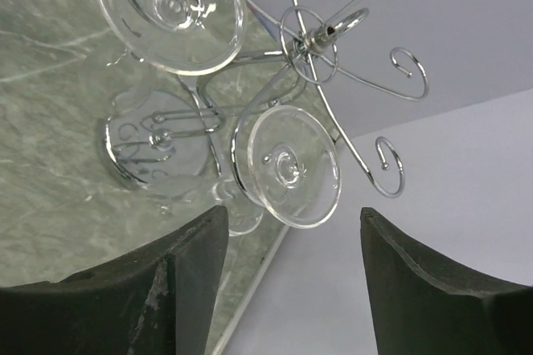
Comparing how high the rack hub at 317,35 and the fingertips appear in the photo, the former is higher.
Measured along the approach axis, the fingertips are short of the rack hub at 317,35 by 5.5 inches.
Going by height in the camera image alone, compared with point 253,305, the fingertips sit higher.
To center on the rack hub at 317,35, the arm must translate right.
